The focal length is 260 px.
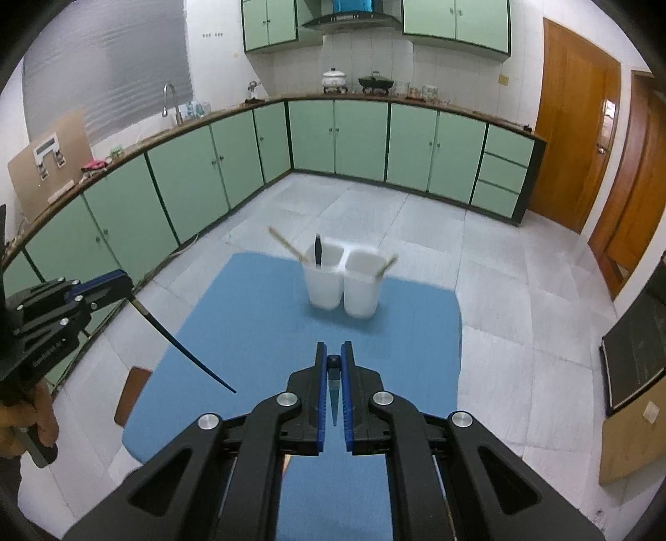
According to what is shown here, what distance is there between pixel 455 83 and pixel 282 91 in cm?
185.9

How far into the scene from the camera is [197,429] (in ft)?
0.20

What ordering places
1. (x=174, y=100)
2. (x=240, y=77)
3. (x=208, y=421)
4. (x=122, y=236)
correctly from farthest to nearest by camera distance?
(x=240, y=77) → (x=174, y=100) → (x=122, y=236) → (x=208, y=421)

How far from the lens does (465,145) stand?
1.49 metres

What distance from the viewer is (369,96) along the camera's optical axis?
1607mm

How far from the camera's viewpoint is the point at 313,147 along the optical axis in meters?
2.10

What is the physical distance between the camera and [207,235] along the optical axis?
1667 mm

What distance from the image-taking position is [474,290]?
1241mm

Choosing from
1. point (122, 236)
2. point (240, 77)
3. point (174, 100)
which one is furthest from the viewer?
point (240, 77)

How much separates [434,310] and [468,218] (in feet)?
5.20

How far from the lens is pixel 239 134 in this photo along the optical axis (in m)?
1.58

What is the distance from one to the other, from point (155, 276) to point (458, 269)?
1.89 metres

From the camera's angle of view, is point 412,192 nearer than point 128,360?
No

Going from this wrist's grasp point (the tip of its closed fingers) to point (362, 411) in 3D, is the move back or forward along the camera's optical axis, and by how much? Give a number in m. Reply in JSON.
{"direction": "back", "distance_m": 0.051}

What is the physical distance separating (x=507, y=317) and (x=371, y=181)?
1573mm

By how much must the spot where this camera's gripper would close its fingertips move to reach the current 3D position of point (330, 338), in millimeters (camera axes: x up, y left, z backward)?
(-70, 6, -358)

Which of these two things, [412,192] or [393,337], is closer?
[393,337]

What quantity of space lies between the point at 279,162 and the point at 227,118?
2.479ft

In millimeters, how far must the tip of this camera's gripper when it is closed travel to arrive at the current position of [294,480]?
323

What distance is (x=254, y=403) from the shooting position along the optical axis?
39.4 centimetres

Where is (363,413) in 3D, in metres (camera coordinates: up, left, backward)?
(-0.044, -0.010, -0.078)

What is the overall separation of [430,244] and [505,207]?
0.84 metres

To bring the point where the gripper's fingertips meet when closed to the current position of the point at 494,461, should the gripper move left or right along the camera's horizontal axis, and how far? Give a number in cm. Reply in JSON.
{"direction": "right", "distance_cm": 4.5}

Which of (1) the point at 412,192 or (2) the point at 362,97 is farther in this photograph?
(1) the point at 412,192

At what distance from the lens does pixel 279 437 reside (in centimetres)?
6.7

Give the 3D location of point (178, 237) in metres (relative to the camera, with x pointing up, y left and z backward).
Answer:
(0.307, 1.036, -1.465)

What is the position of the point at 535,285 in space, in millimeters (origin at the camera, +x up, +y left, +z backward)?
(-9, -1278, -1246)
